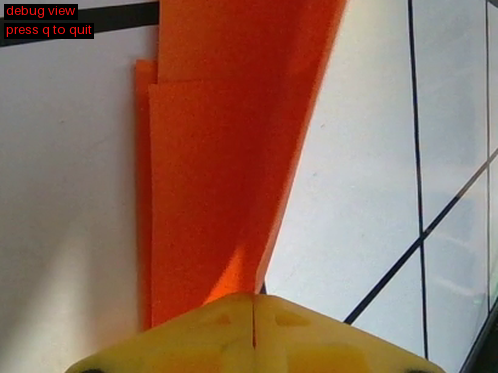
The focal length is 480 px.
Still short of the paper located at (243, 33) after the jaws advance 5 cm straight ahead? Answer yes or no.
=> No
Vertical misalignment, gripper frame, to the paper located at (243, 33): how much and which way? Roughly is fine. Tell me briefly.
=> Nudge it 5 cm up.
